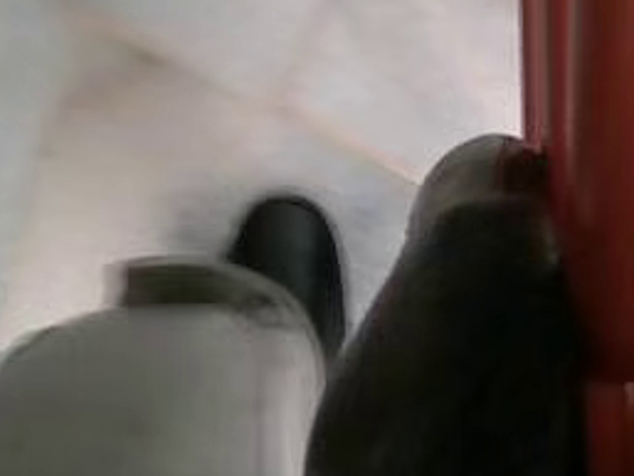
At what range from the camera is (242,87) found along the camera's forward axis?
2.057 feet

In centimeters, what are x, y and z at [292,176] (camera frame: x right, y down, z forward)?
(-1.4, -3.8, 63.3)

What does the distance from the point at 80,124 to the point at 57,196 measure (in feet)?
0.154

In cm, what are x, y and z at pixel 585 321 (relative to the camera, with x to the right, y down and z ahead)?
(1.7, 0.5, 6.2)

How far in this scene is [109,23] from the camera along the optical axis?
0.627 metres

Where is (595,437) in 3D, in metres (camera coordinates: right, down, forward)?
(0.018, 0.013, 0.063)

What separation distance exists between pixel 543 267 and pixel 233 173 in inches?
22.70

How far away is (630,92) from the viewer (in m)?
0.056

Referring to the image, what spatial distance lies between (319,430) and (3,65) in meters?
0.615

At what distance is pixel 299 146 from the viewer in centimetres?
63.0

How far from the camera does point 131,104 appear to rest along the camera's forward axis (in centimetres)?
63.4

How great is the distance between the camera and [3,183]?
2.129 feet

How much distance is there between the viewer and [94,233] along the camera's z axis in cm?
64.9

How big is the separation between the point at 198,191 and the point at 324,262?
9.1cm

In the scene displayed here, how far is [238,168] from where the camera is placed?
635mm

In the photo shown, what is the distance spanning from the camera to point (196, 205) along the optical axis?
641 millimetres
